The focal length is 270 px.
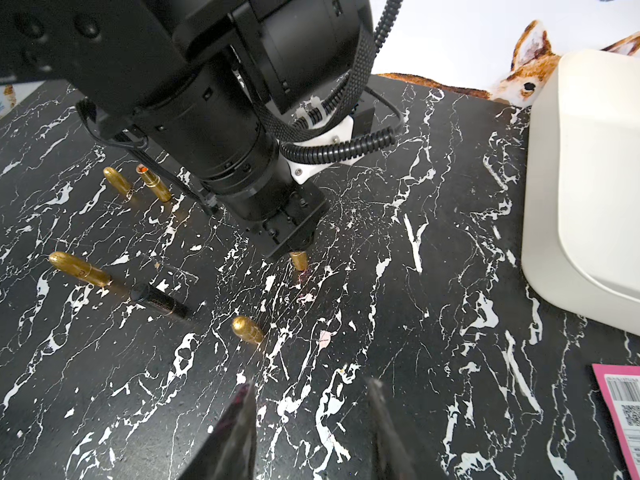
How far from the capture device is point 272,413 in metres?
0.27

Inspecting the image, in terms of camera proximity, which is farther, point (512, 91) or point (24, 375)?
point (512, 91)

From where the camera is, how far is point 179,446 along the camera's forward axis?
262 mm

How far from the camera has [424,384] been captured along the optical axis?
11.17 inches

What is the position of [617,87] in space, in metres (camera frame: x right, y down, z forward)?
(0.436, -0.208, 0.409)

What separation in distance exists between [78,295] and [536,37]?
71.9 centimetres

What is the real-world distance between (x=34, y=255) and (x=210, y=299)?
26.1 cm

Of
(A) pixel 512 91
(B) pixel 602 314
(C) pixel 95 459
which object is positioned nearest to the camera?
(C) pixel 95 459

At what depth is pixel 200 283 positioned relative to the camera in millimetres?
336

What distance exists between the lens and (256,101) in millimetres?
146

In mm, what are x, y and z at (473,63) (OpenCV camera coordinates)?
(258, -276, 462)

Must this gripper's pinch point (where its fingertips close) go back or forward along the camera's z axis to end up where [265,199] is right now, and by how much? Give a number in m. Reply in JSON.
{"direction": "forward", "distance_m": 0.084}

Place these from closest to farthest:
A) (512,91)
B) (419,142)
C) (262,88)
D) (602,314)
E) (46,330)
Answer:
(262,88) → (602,314) → (46,330) → (419,142) → (512,91)

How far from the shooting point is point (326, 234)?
36.3cm

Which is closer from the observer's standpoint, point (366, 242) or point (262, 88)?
point (262, 88)

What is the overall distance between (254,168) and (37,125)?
57.6 centimetres

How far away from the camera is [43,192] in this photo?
15.85 inches

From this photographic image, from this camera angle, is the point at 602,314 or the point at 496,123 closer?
the point at 602,314

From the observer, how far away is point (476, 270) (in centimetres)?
33.7

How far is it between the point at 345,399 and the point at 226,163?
247 mm

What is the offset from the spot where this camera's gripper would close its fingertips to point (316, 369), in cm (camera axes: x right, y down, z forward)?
(-0.3, 8.0, 19.6)

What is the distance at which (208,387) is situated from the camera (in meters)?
0.28

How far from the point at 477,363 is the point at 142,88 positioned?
352 mm

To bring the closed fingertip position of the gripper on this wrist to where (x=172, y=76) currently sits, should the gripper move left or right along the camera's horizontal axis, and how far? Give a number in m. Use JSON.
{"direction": "left", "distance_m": 0.057}

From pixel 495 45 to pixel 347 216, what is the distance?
0.36 m

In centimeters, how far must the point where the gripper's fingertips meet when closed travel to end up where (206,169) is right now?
11.8

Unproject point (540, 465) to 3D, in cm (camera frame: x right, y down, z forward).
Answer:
(20.4, 19.6, 25.3)
